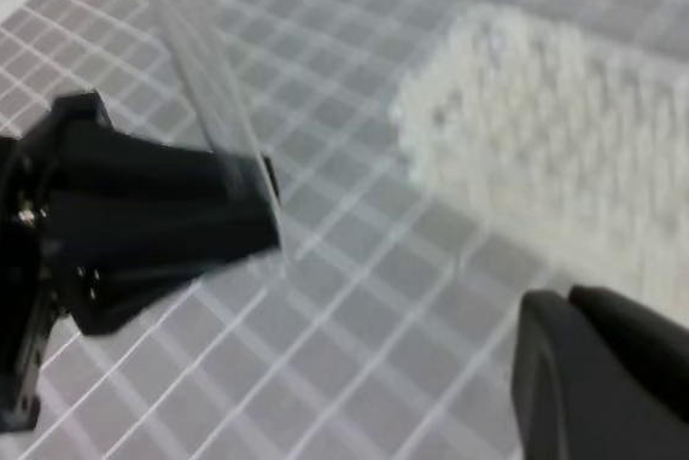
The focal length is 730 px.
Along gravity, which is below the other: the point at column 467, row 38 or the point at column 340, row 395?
The point at column 340, row 395
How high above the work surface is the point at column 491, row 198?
Approx. 21 mm
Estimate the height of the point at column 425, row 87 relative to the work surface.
Approx. 40 mm
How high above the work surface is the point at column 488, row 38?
Approx. 53 mm
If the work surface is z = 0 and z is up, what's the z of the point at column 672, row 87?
Approx. 59 mm
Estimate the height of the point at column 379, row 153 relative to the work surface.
Approx. 0 mm
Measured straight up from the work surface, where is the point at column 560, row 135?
Approx. 56 mm
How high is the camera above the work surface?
Approx. 394 mm
